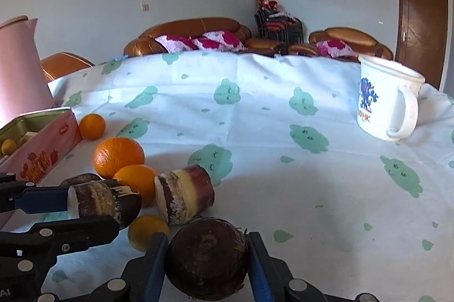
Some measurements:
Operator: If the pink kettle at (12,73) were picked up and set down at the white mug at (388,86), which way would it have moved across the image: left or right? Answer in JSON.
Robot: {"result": "right"}
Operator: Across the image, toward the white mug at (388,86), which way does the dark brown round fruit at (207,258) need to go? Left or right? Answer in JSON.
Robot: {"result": "right"}
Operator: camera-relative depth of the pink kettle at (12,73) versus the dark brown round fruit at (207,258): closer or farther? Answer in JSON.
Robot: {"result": "farther"}
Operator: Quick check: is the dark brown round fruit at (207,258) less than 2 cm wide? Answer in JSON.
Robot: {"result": false}
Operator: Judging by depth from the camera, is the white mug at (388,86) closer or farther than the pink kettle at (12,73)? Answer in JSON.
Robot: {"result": "closer"}
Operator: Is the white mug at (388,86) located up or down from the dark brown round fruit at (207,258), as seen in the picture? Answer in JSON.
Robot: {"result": "up"}
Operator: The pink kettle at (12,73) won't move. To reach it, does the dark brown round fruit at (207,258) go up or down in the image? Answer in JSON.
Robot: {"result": "up"}
